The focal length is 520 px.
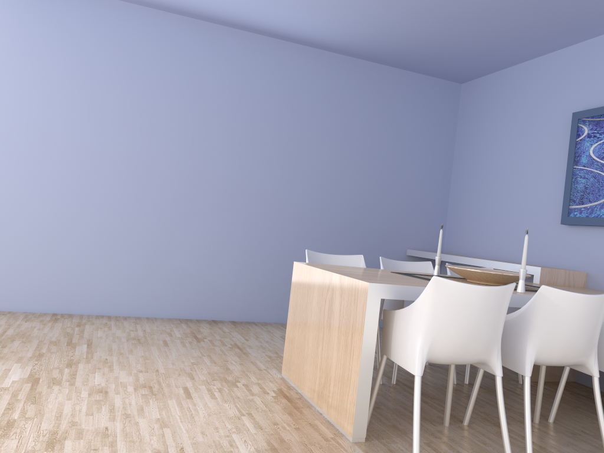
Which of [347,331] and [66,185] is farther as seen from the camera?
[66,185]

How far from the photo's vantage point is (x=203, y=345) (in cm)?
382

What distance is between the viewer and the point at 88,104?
4.41 m

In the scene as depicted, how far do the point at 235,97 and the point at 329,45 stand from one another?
1036 mm

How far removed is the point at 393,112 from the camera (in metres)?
5.43

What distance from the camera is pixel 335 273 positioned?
2.68m

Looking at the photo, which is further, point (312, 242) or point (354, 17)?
point (312, 242)

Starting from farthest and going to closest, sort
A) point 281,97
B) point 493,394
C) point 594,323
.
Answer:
point 281,97 → point 493,394 → point 594,323

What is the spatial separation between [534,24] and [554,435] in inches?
118

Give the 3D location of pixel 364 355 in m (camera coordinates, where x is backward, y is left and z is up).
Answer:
(-2.35, -0.28, -0.58)

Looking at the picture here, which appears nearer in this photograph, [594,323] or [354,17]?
[594,323]

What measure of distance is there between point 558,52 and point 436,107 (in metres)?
1.37

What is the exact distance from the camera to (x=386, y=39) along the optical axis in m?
4.68

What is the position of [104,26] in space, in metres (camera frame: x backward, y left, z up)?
(-4.43, 1.68, 1.70)

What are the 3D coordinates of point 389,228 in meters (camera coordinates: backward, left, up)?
(-5.46, -0.91, -0.02)

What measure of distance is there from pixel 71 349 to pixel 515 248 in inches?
146

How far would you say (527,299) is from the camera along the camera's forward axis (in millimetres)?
2667

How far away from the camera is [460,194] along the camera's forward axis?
553cm

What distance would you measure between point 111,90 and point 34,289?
1.79m

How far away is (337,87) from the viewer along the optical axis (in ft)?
17.1

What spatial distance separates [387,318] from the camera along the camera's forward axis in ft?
8.09

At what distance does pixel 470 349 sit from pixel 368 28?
10.3ft

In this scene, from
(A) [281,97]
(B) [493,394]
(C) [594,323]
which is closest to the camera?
(C) [594,323]
